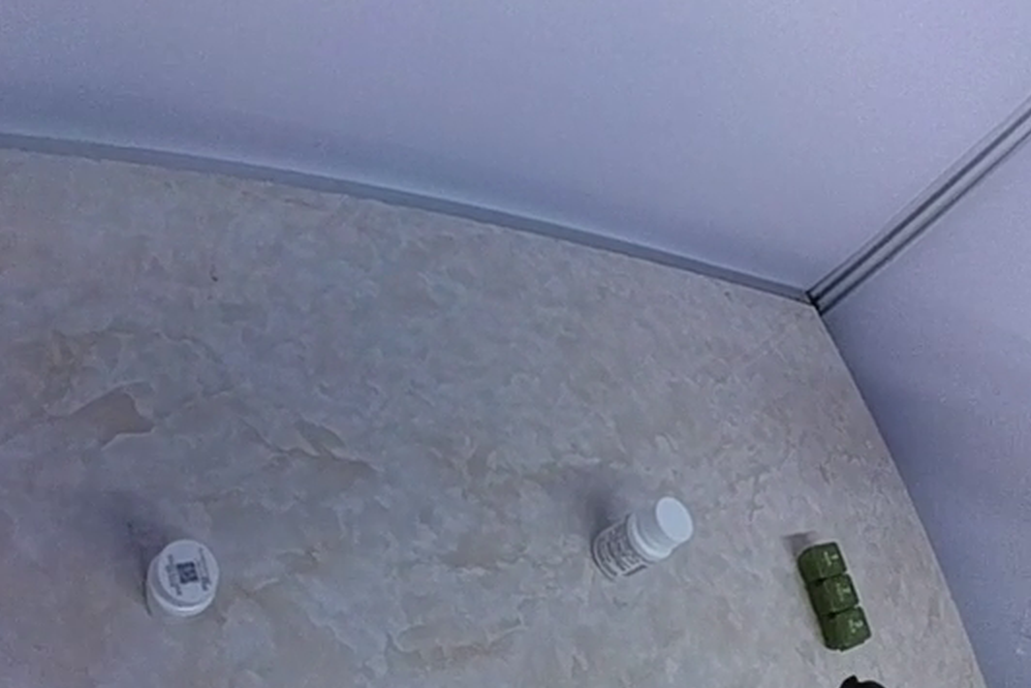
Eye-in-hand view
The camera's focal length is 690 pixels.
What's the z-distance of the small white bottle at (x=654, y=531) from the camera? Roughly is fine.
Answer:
0.38 m
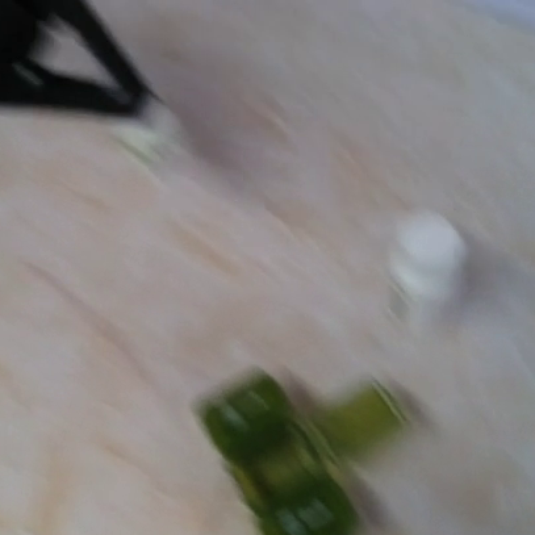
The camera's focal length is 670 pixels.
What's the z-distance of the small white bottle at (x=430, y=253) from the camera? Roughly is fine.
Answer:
0.30 m
